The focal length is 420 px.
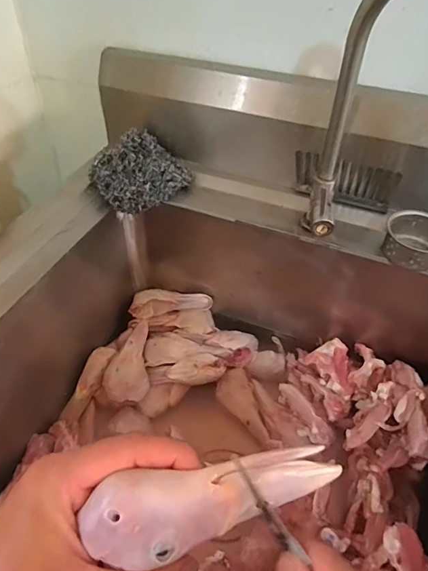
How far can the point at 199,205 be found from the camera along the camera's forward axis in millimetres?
582

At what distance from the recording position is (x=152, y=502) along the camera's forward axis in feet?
0.62

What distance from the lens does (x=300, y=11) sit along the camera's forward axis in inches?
19.81

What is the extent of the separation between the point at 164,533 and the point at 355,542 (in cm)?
35.5

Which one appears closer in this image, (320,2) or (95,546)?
(95,546)

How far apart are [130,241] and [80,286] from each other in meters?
0.12

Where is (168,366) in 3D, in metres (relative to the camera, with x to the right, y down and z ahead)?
(-0.068, 0.121, 0.612)

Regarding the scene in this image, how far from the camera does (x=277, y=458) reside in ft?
0.69

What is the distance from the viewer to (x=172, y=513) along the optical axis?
18.9 cm

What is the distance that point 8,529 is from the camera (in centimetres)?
19.0

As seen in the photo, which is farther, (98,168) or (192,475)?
(98,168)

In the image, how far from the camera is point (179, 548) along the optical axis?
0.622 feet

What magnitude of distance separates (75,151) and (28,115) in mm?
91

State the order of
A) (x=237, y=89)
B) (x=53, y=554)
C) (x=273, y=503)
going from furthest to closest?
1. (x=237, y=89)
2. (x=273, y=503)
3. (x=53, y=554)

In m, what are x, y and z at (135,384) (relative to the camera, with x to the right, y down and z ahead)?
(-0.111, 0.142, 0.584)

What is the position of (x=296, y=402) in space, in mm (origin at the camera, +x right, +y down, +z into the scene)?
(114, 164, 572)

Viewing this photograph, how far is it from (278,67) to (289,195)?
159mm

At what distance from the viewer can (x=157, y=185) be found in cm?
56.7

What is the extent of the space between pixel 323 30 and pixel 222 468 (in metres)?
0.50

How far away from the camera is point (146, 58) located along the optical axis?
23.16 inches

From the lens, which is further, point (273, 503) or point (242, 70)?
point (242, 70)

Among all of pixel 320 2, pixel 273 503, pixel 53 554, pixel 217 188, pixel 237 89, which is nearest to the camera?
pixel 53 554

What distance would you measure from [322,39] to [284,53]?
0.05 metres
